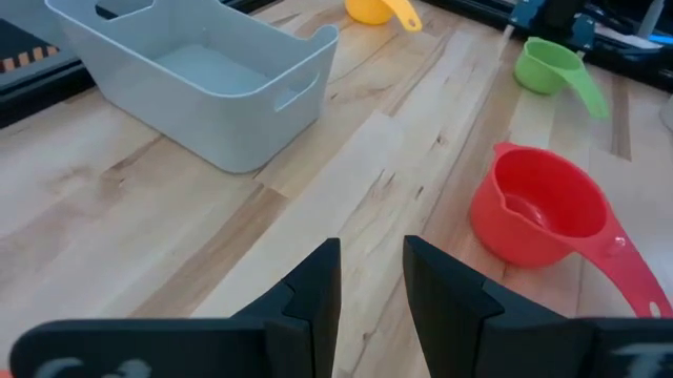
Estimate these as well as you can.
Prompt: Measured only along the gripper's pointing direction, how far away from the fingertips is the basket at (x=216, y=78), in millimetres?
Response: 270 millimetres from the fingertips.

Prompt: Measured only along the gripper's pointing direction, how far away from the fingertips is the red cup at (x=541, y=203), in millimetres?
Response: 169 millimetres from the fingertips.

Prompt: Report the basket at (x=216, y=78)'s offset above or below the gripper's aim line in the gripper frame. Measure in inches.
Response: The up/down offset of the basket at (x=216, y=78) from the tool axis, in the gripper frame, is 1.8 inches up.

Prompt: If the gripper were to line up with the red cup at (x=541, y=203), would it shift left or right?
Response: Pretty sure it's right.

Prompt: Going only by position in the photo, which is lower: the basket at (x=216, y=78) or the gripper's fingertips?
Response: The gripper's fingertips are lower in the photo.

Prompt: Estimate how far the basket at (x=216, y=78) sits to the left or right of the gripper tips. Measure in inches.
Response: From here, 5.4 inches to the left.

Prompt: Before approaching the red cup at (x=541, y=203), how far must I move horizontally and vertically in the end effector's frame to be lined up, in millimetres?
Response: It's 159 millimetres to the right and 50 millimetres down.

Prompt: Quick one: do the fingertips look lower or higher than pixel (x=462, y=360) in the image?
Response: In the image, the fingertips appear higher than pixel (x=462, y=360).

